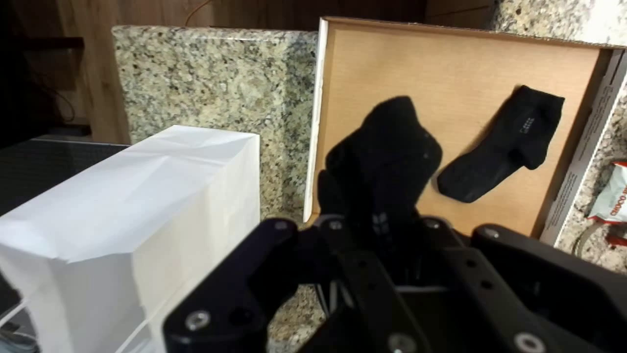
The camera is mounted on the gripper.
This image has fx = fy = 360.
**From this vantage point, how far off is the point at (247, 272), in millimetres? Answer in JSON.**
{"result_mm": 101}

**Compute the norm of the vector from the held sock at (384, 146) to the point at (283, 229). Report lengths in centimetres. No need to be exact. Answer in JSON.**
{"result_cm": 5}

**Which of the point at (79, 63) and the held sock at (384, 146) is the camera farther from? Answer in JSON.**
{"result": "point at (79, 63)"}

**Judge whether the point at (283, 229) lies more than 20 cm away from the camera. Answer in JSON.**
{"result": false}

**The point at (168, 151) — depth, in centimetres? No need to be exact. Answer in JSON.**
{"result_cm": 48}

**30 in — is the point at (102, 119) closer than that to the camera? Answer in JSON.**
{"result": false}

